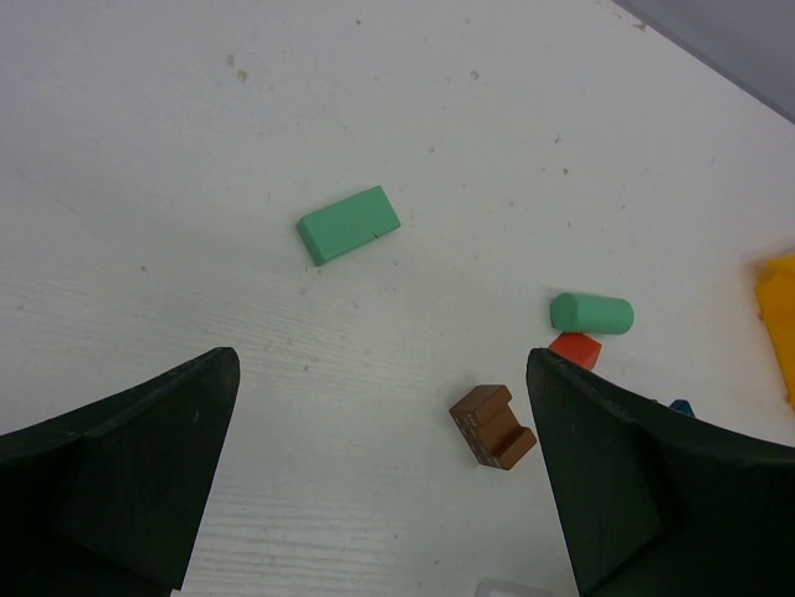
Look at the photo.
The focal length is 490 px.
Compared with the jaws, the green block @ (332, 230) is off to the left.
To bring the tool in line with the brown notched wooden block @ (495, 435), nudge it right.
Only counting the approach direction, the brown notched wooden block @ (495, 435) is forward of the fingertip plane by 2.3 inches.
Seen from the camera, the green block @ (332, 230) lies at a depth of 11.4 inches.
